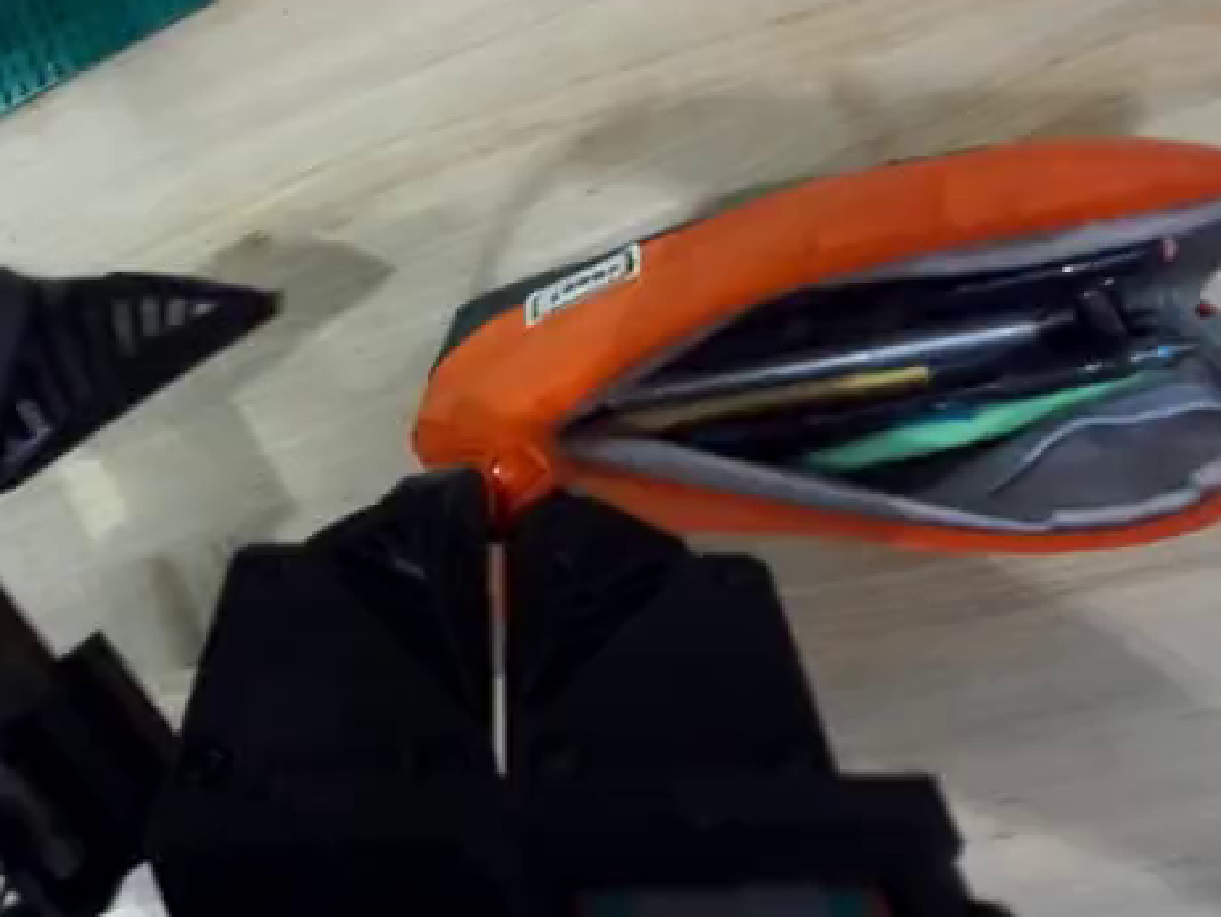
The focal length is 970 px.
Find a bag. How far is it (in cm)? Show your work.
Position in the image: (701, 318)
Opposite edges: (858, 173), (858, 535)
Apparent span = 535 − 173 = 362 px
Physical span ≈ 8.9 cm
Distance = focal length × physical span / apparent span = 970 × 8.9 / 362 = 23.8 cm
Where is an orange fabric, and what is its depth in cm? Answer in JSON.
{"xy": [860, 220], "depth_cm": 23.1}
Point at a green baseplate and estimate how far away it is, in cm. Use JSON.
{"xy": [43, 19], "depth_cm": 35.3}
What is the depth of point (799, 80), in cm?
30.4
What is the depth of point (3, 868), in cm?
21.2
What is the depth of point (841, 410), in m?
0.275
